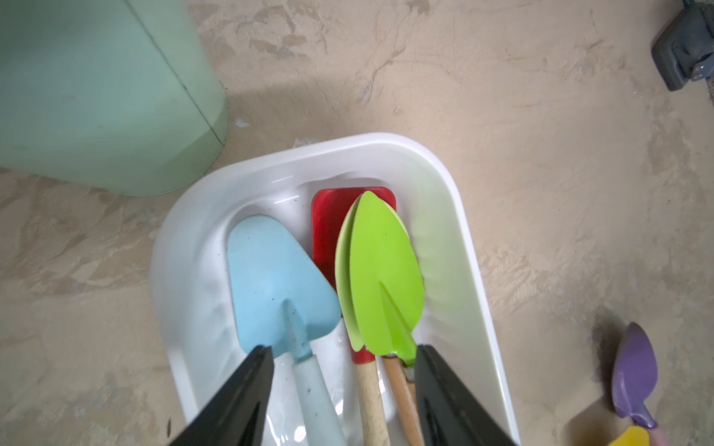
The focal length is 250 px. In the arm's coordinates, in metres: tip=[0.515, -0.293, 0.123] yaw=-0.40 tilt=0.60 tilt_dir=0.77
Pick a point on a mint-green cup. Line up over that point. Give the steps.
Mint-green cup: at (97, 88)
Spot straight below the gripper: (314, 303)
Error right in the picture ≈ -0.077 m
Error up in the picture ≈ 0.084 m
Picture right, in the arm's axes = (cos(yaw), sin(yaw)) = (cos(-0.40), sin(-0.40)) = (0.921, -0.389)
Picture up, in the arm's axes = (-sin(yaw), cos(yaw)) = (0.389, 0.921)
Move = error right · picture right + error up · picture up = -0.077 · (0.921, -0.389) + 0.084 · (0.389, 0.921) = (-0.038, 0.107) m
Goal = tip + move = (0.515, -0.293) + (-0.038, 0.107) = (0.477, -0.186) m
Distance to move = √((-0.038)² + 0.107²) = 0.114 m
Lined up before the move (within 0.02 m)? 0.114 ≥ 0.02, so no
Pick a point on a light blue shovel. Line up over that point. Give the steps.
Light blue shovel: at (274, 278)
Spot straight below the gripper: (314, 303)
Error right in the picture ≈ -0.027 m
Error up in the picture ≈ 0.017 m
Picture right, in the arm's axes = (cos(yaw), sin(yaw)) = (cos(-0.40), sin(-0.40)) = (0.921, -0.389)
Picture up, in the arm's axes = (-sin(yaw), cos(yaw)) = (0.389, 0.921)
Move = error right · picture right + error up · picture up = -0.027 · (0.921, -0.389) + 0.017 · (0.389, 0.921) = (-0.018, 0.026) m
Goal = tip + move = (0.515, -0.293) + (-0.018, 0.026) = (0.497, -0.267) m
Distance to move = √((-0.018)² + 0.026²) = 0.032 m
Lined up before the move (within 0.02 m)? 0.032 ≥ 0.02, so no
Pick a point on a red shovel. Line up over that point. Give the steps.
Red shovel: at (328, 220)
Spot straight below the gripper: (314, 303)
Error right in the picture ≈ 0.009 m
Error up in the picture ≈ 0.054 m
Picture right, in the arm's axes = (cos(yaw), sin(yaw)) = (cos(-0.40), sin(-0.40)) = (0.921, -0.389)
Picture up, in the arm's axes = (-sin(yaw), cos(yaw)) = (0.389, 0.921)
Move = error right · picture right + error up · picture up = 0.009 · (0.921, -0.389) + 0.054 · (0.389, 0.921) = (0.029, 0.046) m
Goal = tip + move = (0.515, -0.293) + (0.029, 0.046) = (0.544, -0.247) m
Distance to move = √(0.029² + 0.046²) = 0.054 m
Lined up before the move (within 0.02 m)? 0.054 ≥ 0.02, so no
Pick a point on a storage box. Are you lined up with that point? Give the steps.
Storage box: at (436, 201)
Spot straight below the gripper: (314, 303)
Error right in the picture ≈ 0.074 m
Error up in the picture ≈ 0.065 m
Picture right, in the arm's axes = (cos(yaw), sin(yaw)) = (cos(-0.40), sin(-0.40)) = (0.921, -0.389)
Picture up, in the arm's axes = (-sin(yaw), cos(yaw)) = (0.389, 0.921)
Move = error right · picture right + error up · picture up = 0.074 · (0.921, -0.389) + 0.065 · (0.389, 0.921) = (0.093, 0.031) m
Goal = tip + move = (0.515, -0.293) + (0.093, 0.031) = (0.608, -0.262) m
Distance to move = √(0.093² + 0.031²) = 0.098 m
Lined up (within 0.02 m)? 0.098 ≥ 0.02, so no
